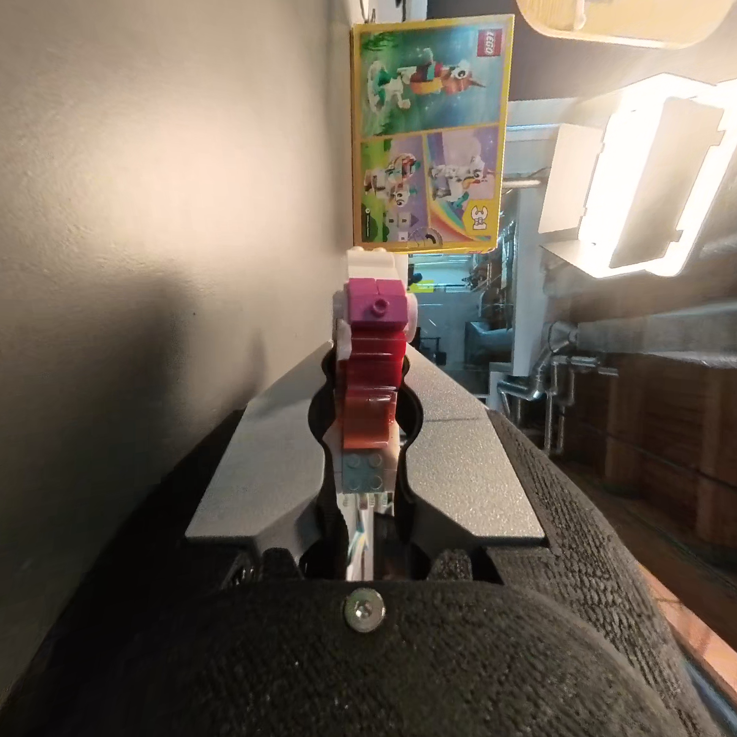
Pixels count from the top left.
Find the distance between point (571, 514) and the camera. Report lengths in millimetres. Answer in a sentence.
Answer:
It's roughly 67 mm from the lens.
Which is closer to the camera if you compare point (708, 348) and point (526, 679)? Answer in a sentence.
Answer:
The closer one is point (526, 679).
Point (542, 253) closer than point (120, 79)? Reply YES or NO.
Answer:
NO
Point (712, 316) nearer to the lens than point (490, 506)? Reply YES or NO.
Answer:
NO
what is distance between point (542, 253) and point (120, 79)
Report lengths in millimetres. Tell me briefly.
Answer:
Estimated: 5599 mm.
